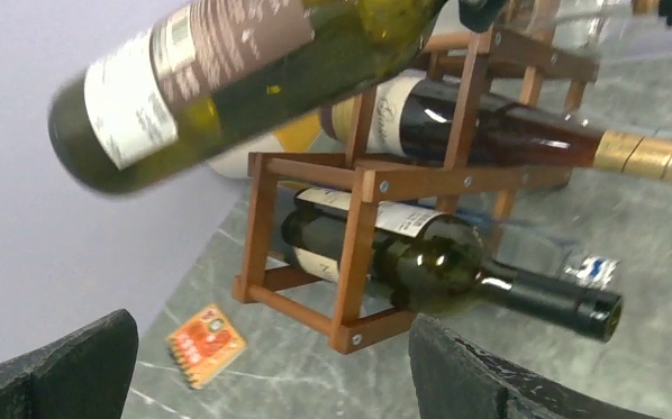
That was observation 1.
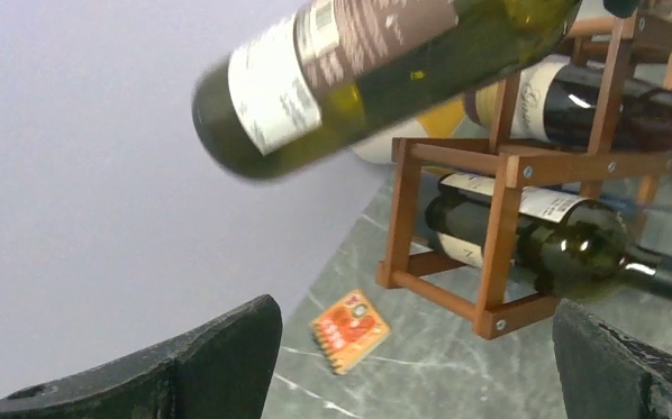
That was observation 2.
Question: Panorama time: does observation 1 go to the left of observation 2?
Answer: no

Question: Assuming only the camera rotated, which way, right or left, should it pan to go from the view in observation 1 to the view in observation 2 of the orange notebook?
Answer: left

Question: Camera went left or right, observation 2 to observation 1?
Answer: right

